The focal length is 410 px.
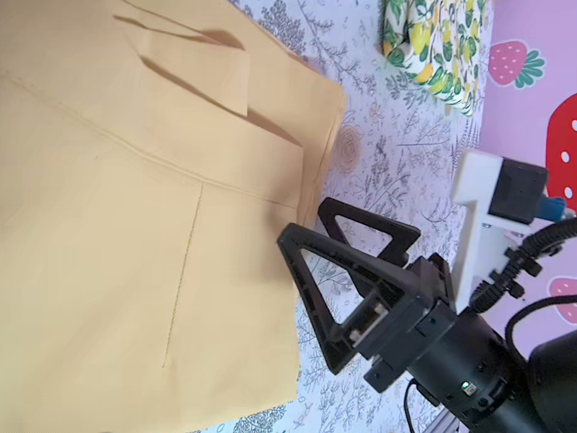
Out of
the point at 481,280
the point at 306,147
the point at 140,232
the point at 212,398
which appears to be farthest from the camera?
the point at 306,147

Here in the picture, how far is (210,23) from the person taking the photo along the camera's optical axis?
8.63 inches

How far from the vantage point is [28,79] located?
0.151 metres

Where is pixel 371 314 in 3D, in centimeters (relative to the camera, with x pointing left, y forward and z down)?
(-4.5, 21.9, 4.9)

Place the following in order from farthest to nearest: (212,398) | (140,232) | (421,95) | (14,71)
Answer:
(421,95)
(212,398)
(140,232)
(14,71)

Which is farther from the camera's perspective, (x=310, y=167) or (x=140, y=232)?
(x=310, y=167)

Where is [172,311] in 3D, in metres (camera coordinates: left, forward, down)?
(0.059, 0.216, 0.046)

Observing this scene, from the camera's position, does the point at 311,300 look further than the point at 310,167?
No

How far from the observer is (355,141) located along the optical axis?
0.351m

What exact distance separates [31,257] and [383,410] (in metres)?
0.421

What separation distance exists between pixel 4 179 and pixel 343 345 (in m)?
0.161

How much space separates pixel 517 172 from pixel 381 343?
0.112 metres

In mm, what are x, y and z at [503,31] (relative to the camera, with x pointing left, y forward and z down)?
(-341, 638, -274)

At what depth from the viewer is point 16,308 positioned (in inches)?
6.16

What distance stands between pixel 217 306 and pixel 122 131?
0.355 feet

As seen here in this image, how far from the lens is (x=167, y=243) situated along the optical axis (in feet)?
0.678

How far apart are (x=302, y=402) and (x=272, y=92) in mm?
235

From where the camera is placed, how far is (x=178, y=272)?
0.215m

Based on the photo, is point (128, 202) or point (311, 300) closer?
point (128, 202)

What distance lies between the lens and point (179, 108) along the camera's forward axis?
0.201 meters

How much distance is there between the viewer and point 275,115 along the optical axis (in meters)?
0.263

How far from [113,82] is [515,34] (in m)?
0.658

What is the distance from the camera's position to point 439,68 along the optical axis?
0.400 metres
